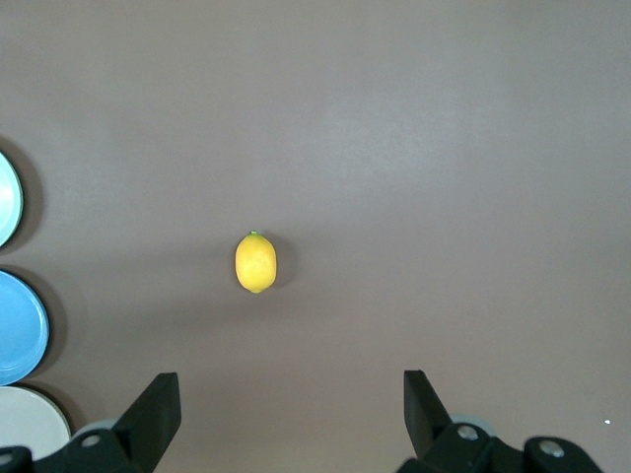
Q1. Do we move right or left to line up with the lemon?
A1. Left

Q2. Tell me whether the jaws would still fall short of the lemon once pushed 900mm along their axis. True or false?
A2. False

